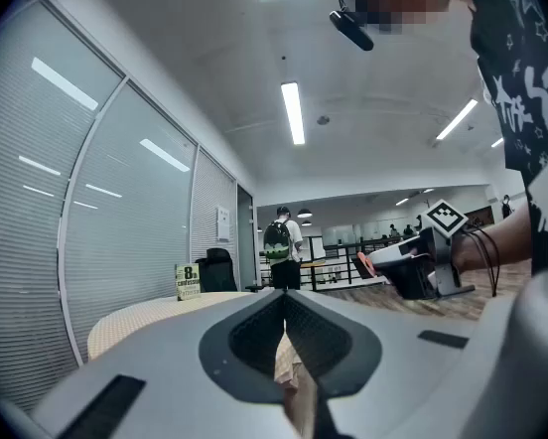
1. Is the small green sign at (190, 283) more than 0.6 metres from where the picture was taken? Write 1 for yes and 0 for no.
1
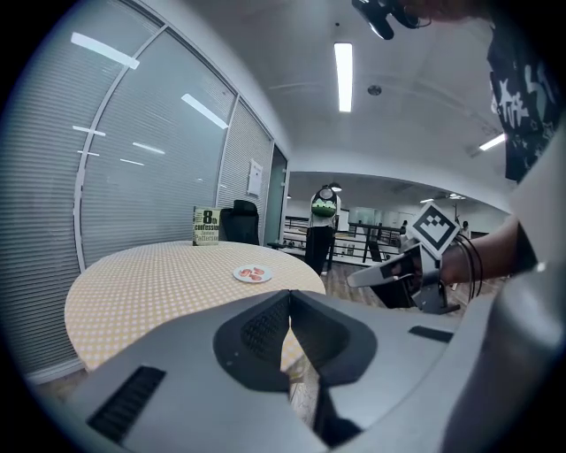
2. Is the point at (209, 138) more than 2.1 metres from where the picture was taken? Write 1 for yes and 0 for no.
0
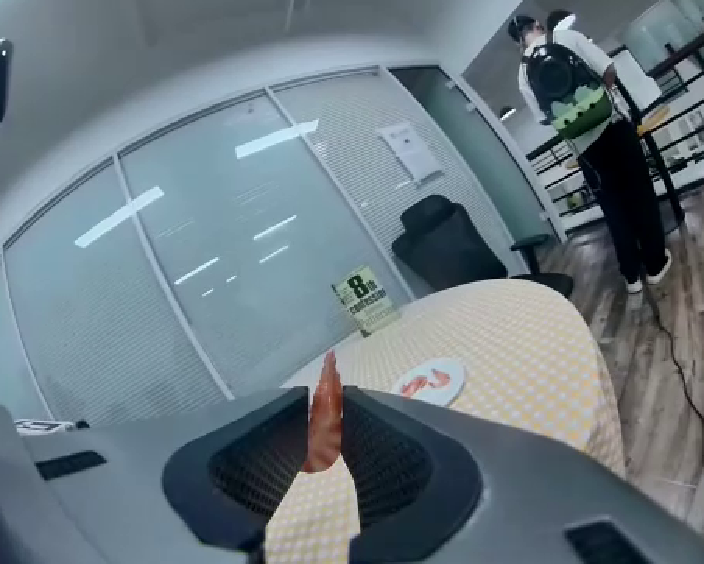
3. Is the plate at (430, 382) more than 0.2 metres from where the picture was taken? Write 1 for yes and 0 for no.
1
